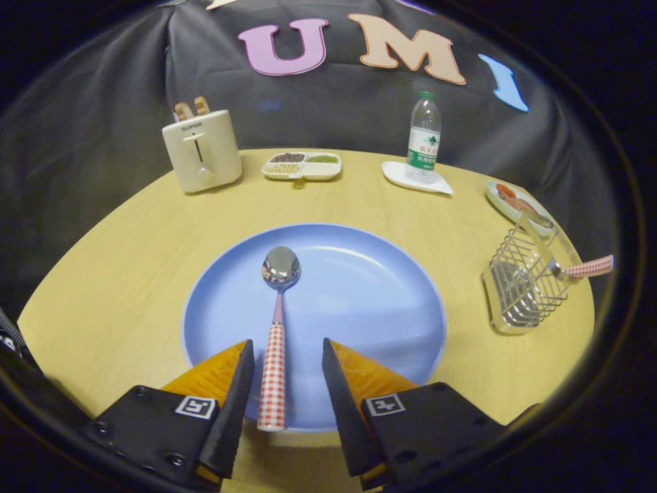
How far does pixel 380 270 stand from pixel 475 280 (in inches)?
5.02

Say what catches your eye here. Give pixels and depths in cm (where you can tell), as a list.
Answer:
- holder [523, 284]
- plate [369, 301]: 18.7 cm

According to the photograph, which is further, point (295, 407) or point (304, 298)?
point (304, 298)

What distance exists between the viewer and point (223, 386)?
76 mm

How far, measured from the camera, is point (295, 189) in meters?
0.378

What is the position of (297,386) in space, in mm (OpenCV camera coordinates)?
(-17, 107, 122)

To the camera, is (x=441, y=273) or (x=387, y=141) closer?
(x=441, y=273)

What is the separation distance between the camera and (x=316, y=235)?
23.7 centimetres

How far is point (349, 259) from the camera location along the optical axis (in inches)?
8.80

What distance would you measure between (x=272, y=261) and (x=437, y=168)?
56.3 centimetres

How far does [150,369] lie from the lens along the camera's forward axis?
4.44 inches

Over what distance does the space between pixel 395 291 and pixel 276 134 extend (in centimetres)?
68.5

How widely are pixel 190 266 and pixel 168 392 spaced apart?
194mm

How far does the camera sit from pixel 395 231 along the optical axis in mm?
288

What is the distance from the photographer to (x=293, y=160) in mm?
456

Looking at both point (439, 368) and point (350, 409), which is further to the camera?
point (439, 368)

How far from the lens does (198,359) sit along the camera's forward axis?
0.116 meters

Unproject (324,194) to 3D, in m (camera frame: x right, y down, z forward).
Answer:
(-0.005, -0.098, 0.363)
